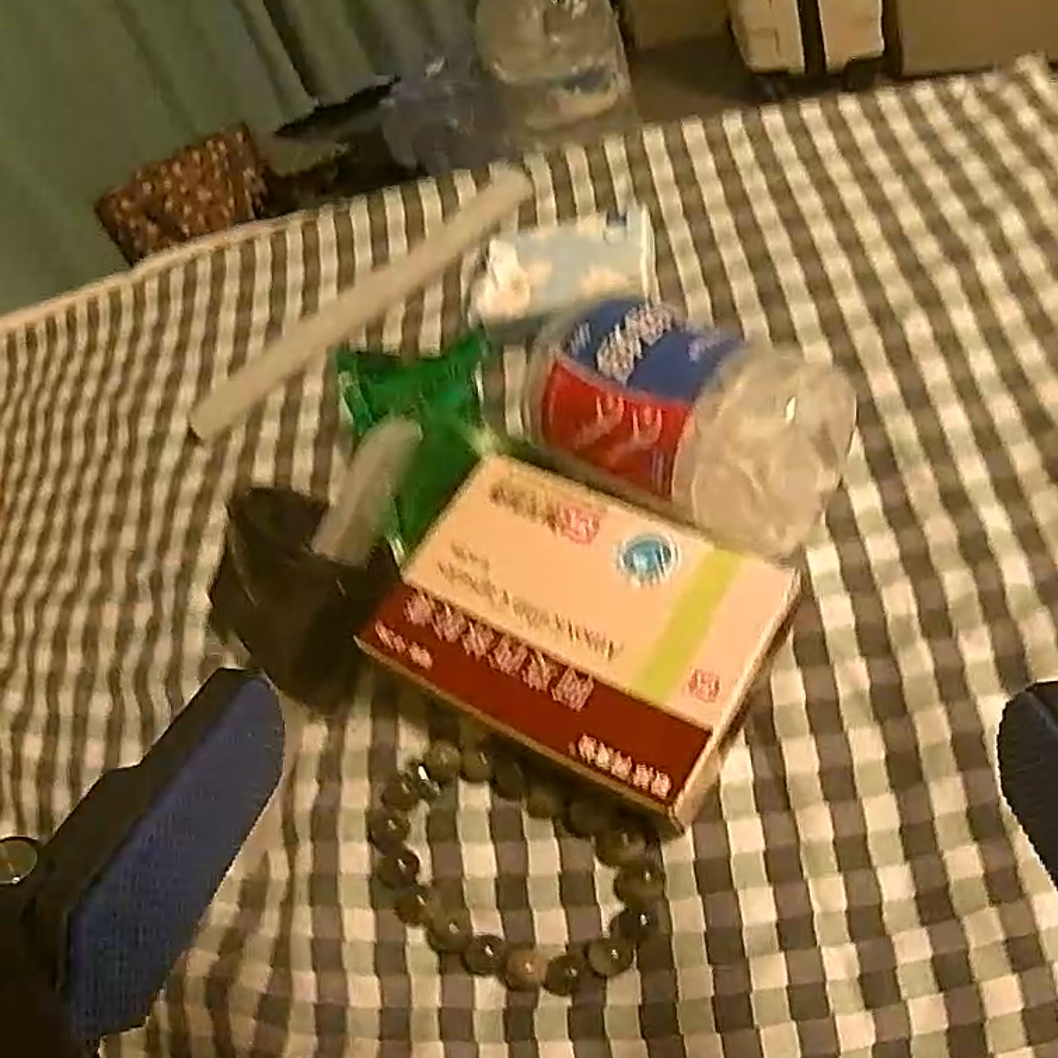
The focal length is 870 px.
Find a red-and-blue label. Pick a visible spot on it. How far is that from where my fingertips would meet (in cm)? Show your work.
Where the fingertips would meet: pixel (652, 668), depth ≈ 12.9 cm
Red-and-blue label: pixel (625, 379), depth ≈ 23.3 cm
Forward = object depth - fingertip depth = 23.3 - 12.9 = 10.4 cm
Right of the fingertips ≈ -0.6 cm
Down from the fingertips ≈ -5.0 cm
Total distance = √(forward² + right² + down²) = √(10.4² + (-0.6)² + (-5.0)²) = 11.6 cm
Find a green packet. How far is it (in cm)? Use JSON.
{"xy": [437, 391], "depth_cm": 28.1}
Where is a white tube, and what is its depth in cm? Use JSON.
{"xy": [492, 208], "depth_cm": 37.1}
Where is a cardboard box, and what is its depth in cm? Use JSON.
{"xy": [571, 618], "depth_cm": 21.7}
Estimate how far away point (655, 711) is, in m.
0.199
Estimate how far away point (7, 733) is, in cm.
25.8
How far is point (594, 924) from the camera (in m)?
0.194
